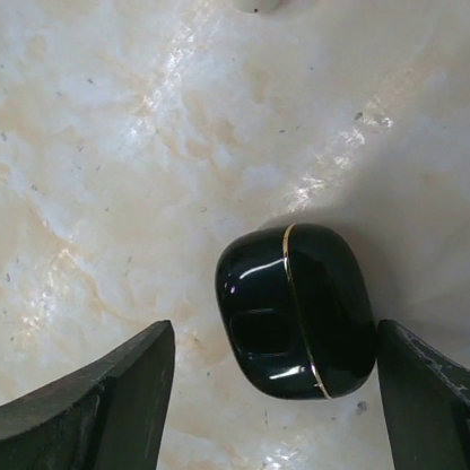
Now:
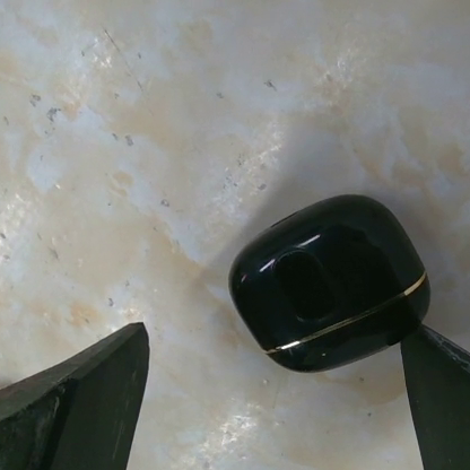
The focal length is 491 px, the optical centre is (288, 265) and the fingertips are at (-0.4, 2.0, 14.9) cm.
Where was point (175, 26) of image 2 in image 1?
[22, 40]
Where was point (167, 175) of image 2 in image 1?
[33, 164]
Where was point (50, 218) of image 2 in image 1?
out of view
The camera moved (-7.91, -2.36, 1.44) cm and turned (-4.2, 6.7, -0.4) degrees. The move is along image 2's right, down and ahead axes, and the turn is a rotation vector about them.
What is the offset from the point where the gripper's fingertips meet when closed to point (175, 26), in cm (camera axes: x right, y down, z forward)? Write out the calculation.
In image 1: (22, 40)
Lens distortion: small
Without the rotation = (22, 40) rotated by (4.2, -6.7, 0.4) degrees = (-69, -27)
Shift in x = -69 - 175 = -244 px
Pixels from centre = -69 - 288 = -357 px
Depth = (focal length · move right - pixels from centre · move ahead) / shift = (491 · (-7.91) - (-357) · 1.44) / (-244) = (-3883.81 - (-514.08)) / (-244) = -3369.73 / (-244) = 13.8 cm
Right of the camera = (x - centre x) · depth / focal length = (175 - 288) · 13.8 / 491 = -3.2 cm
Down from the camera = (y - centre y) · depth / focal length = (26 - 265) · 13.8 / 491 = -6.7 cm
Offset = (right, down, depth) - fingertips = (-3.2, -6.7, 13.8) - (-0.4, 2.0, 14.9) = (-2.8, -8.7, -1.1) cm
Is that point where the fingertips would close? no
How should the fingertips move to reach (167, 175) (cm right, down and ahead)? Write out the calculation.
In image 1: (33, 164)
Lens distortion: small
Without the rotation = (33, 164) rotated by (4.2, -6.7, 0.4) degrees = (-50, 115)
Shift in x = -50 - 167 = -217 px
Pixels from centre = -50 - 288 = -338 px
Depth = (focal length · move right - pixels from centre · move ahead) / shift = (491 · (-7.91) - (-338) · 1.44) / (-217) = (-3883.81 - (-486.72)) / (-217) = -3397.09 / (-217) = 15.7 cm
Right of the camera = (x - centre x) · depth / focal length = (167 - 288) · 15.7 / 491 = -3.9 cm
Down from the camera = (y - centre y) · depth / focal length = (175 - 265) · 15.7 / 491 = -2.9 cm
Offset = (right, down, depth) - fingertips = (-3.9, -2.9, 15.7) - (-0.4, 2.0, 14.9) = (-3.5, -4.9, 0.8) cm
Is that point where the fingertips would close? no
